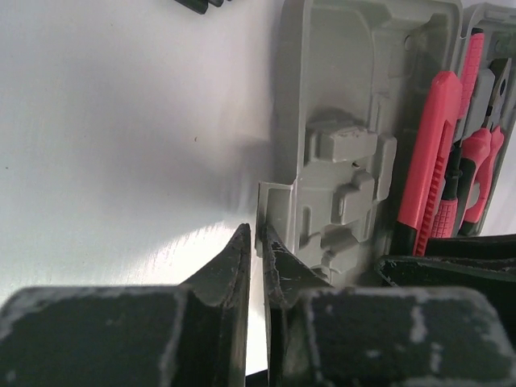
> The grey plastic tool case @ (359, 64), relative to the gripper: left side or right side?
My answer: right.
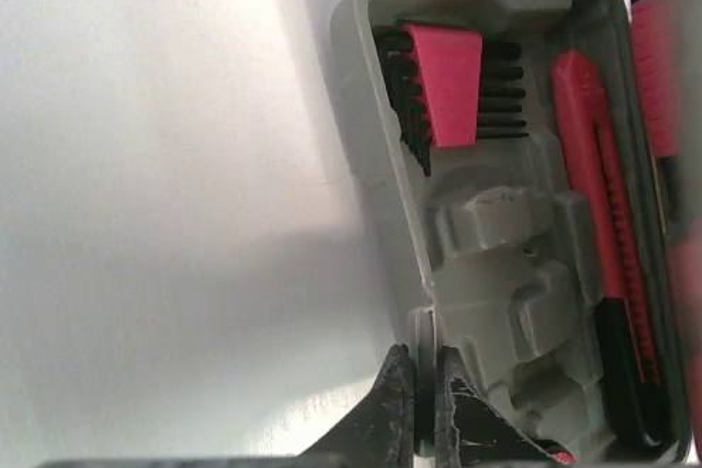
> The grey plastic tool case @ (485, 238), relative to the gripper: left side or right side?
My answer: right.
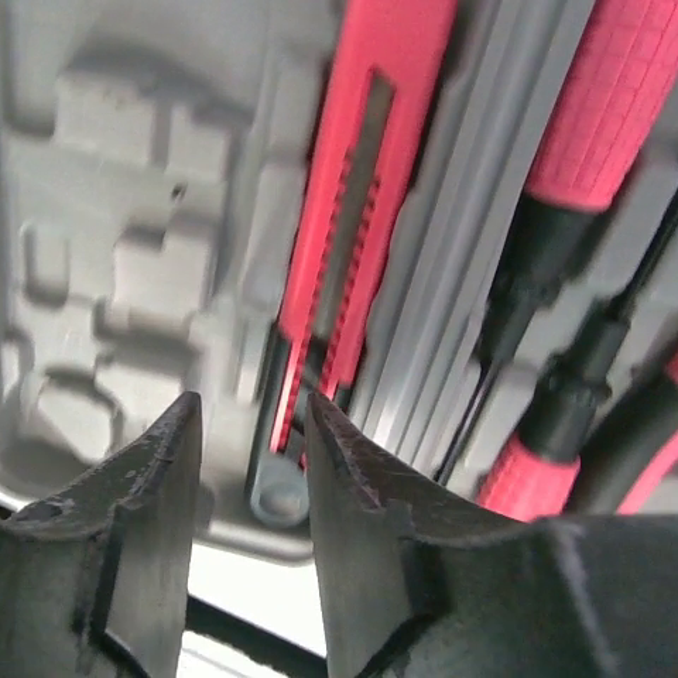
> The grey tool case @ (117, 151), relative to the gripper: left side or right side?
My answer: left.
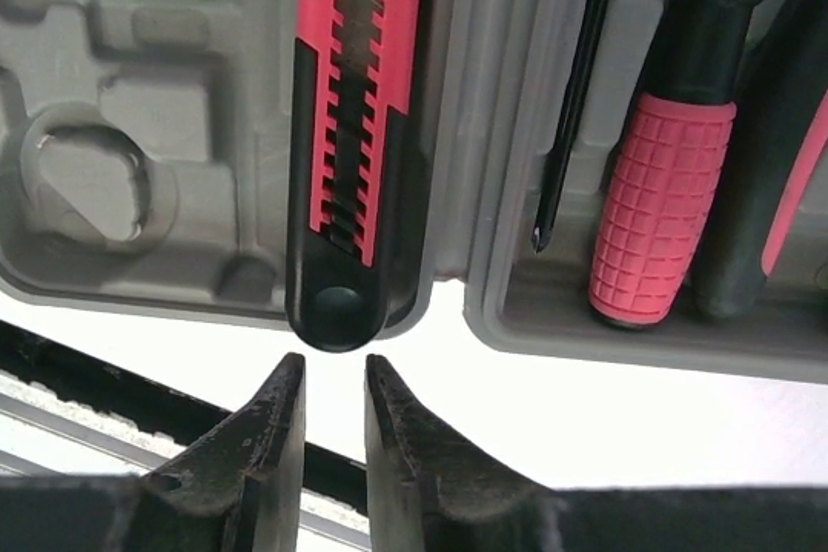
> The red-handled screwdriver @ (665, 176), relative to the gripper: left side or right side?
My answer: right.
